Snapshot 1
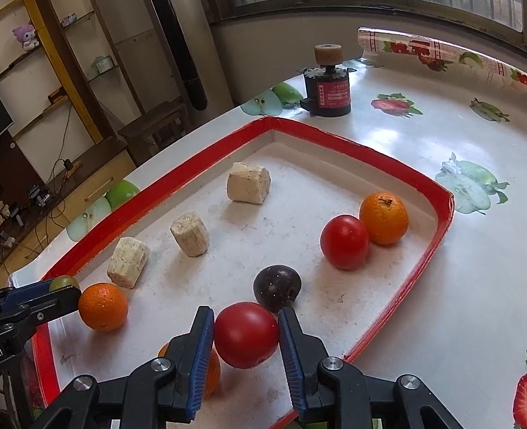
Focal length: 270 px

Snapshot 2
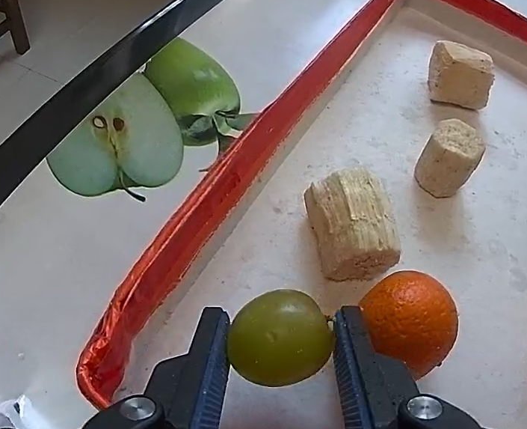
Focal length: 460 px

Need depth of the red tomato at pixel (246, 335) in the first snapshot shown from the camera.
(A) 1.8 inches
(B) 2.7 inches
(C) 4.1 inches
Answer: (C)
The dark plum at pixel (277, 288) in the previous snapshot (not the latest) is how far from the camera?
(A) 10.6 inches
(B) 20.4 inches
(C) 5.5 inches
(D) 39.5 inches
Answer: (C)
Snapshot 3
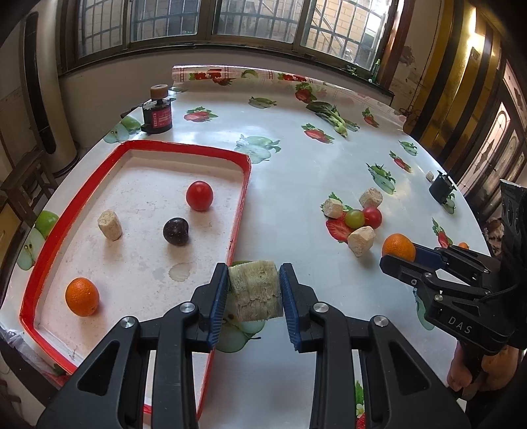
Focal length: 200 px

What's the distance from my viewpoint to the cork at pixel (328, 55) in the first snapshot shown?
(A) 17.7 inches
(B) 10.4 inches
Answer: (B)
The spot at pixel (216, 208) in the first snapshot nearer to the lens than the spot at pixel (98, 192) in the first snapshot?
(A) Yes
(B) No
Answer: (A)
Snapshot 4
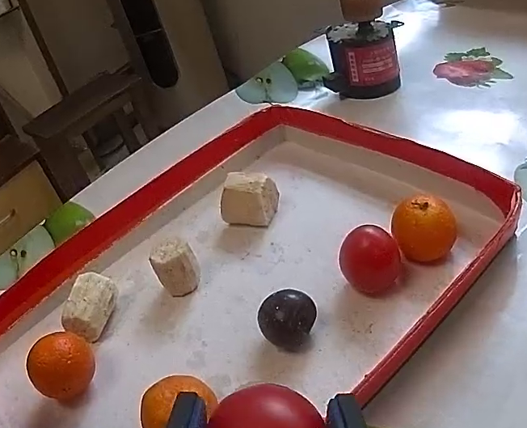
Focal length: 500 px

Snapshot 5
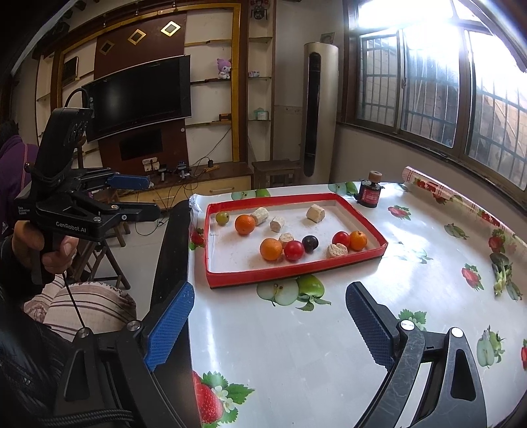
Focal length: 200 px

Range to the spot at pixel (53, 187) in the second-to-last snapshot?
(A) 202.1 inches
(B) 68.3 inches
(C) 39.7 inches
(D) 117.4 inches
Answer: (B)
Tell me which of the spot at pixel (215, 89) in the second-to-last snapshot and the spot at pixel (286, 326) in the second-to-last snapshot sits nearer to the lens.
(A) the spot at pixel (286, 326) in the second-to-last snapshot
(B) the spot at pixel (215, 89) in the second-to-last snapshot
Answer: (A)
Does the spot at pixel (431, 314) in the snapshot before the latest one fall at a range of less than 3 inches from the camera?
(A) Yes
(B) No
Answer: (B)
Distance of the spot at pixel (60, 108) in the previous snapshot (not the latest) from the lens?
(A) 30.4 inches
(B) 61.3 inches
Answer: (B)
